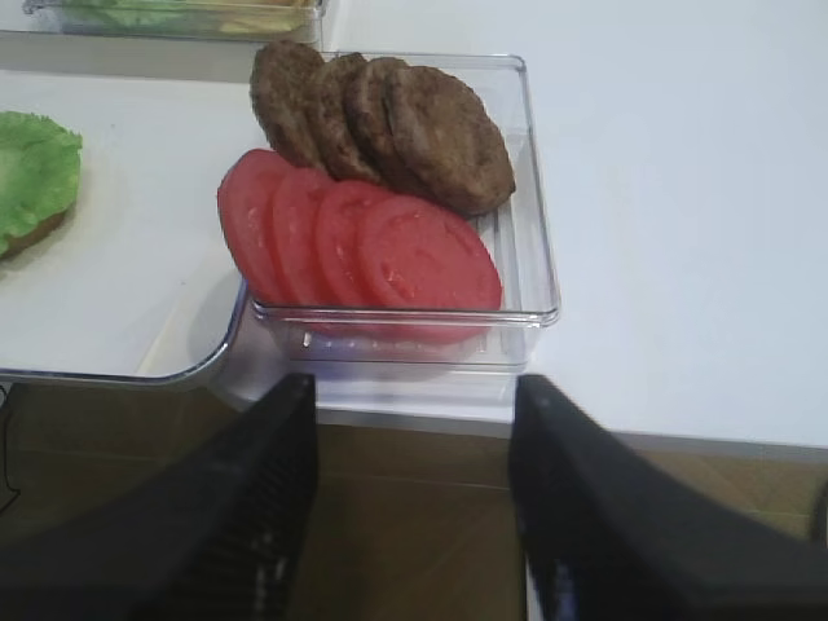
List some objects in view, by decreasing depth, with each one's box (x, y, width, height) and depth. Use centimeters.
- clear plastic container: [254, 54, 306, 316]; 35.0 cm
- green lettuce leaf: [0, 111, 83, 144]; 34.9 cm
- brown burger patty: [386, 66, 129, 149]; 33.4 cm
- white tray: [0, 34, 263, 349]; 32.5 cm
- brown burger patty: [344, 57, 88, 141]; 32.3 cm
- brown burger patty: [0, 211, 66, 48]; 32.3 cm
- brown burger patty: [251, 40, 74, 129]; 31.7 cm
- brown burger patty: [307, 53, 77, 132]; 31.5 cm
- red tomato slice: [357, 197, 145, 146]; 30.2 cm
- red tomato slice: [316, 180, 76, 128]; 29.7 cm
- red tomato slice: [269, 168, 65, 137]; 28.3 cm
- red tomato slice: [217, 149, 77, 155]; 26.5 cm

